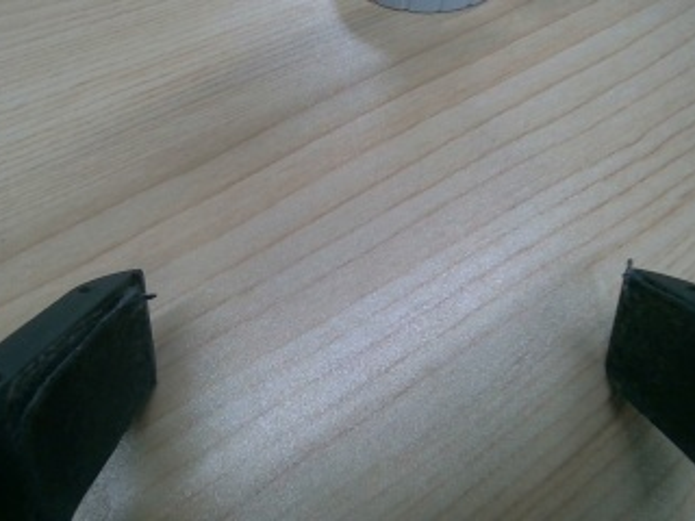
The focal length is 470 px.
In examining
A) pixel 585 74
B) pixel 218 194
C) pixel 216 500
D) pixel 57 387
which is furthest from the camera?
pixel 585 74

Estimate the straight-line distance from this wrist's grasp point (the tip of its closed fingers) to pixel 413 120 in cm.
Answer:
4.7

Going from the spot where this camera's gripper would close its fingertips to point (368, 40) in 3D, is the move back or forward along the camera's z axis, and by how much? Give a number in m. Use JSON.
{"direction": "forward", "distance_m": 0.027}

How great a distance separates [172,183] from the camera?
11.5 cm

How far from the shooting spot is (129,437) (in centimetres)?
8.8

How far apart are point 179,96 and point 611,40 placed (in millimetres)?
127

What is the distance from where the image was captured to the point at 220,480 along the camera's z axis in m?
0.09

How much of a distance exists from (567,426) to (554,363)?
0.040ft

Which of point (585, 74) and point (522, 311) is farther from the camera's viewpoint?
point (585, 74)

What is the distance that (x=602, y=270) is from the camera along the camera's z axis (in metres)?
0.11

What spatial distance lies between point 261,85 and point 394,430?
9.7 centimetres

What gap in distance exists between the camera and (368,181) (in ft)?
0.38

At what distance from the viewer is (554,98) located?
13.1 centimetres

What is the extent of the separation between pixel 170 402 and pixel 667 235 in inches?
4.58

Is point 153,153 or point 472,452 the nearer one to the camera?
point 472,452

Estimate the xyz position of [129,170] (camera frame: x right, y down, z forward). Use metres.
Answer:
(-0.055, -0.023, 0.116)

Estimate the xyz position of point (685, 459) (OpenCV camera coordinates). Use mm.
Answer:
(63, 37, 90)

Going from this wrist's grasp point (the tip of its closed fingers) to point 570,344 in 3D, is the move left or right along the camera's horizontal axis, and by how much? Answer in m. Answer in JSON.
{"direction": "right", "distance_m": 0.041}

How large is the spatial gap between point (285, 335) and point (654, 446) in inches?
2.91

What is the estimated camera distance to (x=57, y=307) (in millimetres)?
69

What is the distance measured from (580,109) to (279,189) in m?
0.08

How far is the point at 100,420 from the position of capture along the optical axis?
0.07 m

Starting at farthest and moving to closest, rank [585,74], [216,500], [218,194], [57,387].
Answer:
1. [585,74]
2. [218,194]
3. [216,500]
4. [57,387]

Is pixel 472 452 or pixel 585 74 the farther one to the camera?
pixel 585 74

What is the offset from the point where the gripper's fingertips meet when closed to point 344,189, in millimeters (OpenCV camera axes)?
(-6, -24, 2)

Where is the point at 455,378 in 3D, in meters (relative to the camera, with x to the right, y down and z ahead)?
(0.021, 0.024, 0.095)

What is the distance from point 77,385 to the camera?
2.50 inches
